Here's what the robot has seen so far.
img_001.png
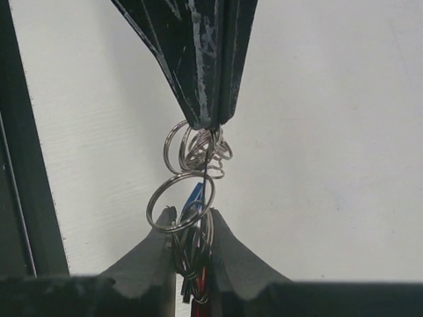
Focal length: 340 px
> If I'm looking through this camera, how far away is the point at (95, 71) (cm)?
~37.4 cm
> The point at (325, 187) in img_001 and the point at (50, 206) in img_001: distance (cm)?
~30.1 cm
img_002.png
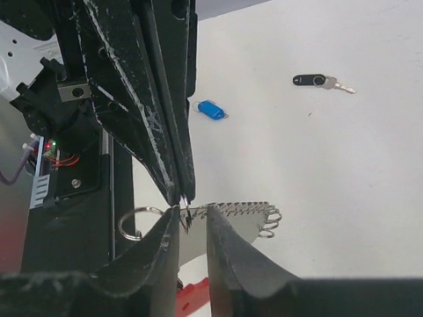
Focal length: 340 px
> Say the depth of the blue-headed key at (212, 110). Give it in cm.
~53.2 cm
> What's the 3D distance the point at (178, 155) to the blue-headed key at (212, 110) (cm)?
~39.3 cm
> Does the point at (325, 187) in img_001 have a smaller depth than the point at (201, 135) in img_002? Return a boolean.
true
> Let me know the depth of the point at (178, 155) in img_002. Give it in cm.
~14.6 cm
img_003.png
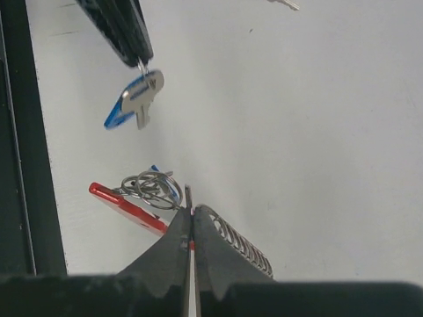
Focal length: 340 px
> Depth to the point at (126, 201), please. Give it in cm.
~18.8 cm
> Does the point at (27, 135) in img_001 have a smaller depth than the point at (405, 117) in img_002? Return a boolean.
true
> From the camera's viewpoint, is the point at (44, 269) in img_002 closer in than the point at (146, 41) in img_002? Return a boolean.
false
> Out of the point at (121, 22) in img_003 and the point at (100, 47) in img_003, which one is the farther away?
the point at (100, 47) in img_003
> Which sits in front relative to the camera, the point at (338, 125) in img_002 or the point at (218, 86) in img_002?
the point at (338, 125) in img_002
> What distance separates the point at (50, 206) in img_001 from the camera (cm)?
~34.1 cm
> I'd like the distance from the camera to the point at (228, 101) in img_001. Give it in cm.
~11.6 cm
